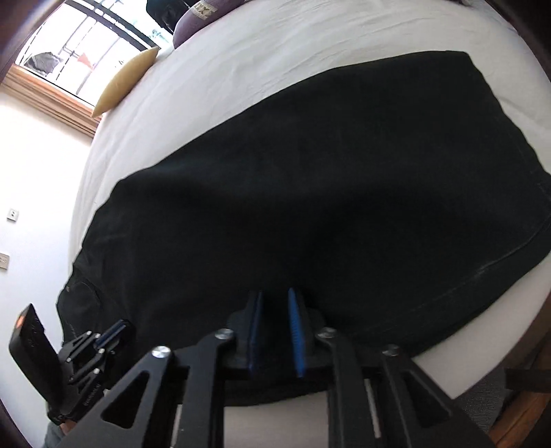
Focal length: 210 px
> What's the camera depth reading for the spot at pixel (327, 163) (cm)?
~14 centimetres
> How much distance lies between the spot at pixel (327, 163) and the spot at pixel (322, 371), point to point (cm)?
~13 centimetres
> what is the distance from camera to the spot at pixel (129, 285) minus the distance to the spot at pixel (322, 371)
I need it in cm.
~12 centimetres
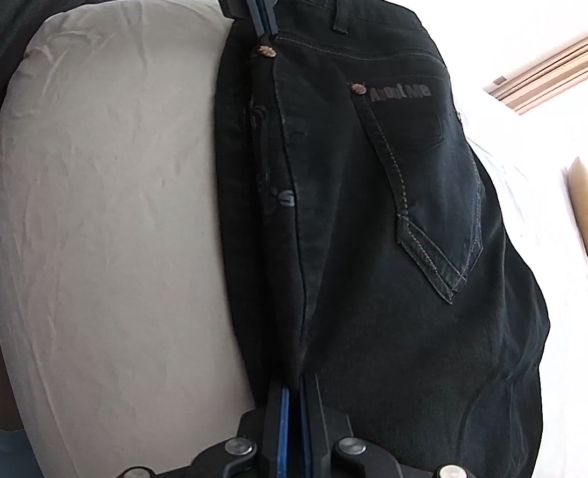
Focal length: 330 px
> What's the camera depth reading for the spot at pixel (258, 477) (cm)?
~6 centimetres
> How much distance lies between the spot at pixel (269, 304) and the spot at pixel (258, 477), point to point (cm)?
~8 centimetres
